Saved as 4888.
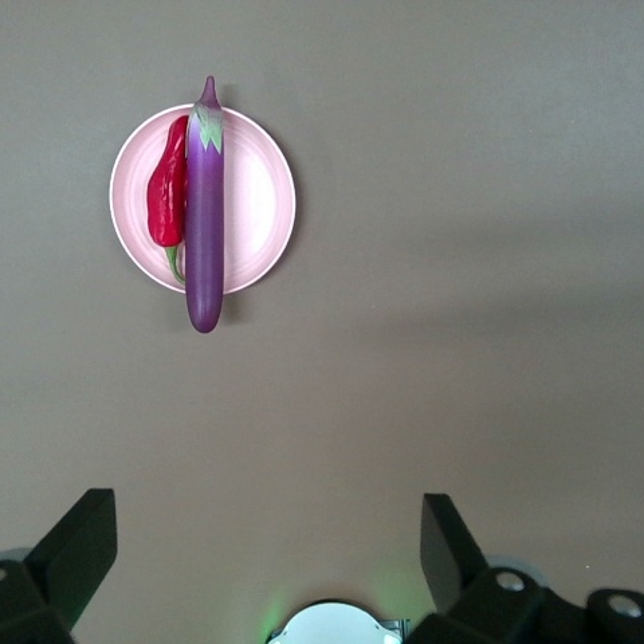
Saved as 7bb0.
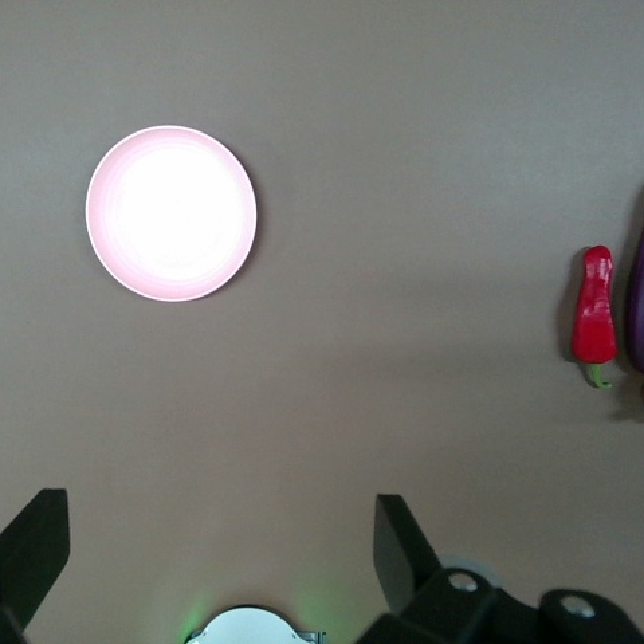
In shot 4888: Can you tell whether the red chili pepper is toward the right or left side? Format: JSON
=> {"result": "left"}
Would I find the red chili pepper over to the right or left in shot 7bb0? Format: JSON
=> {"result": "right"}
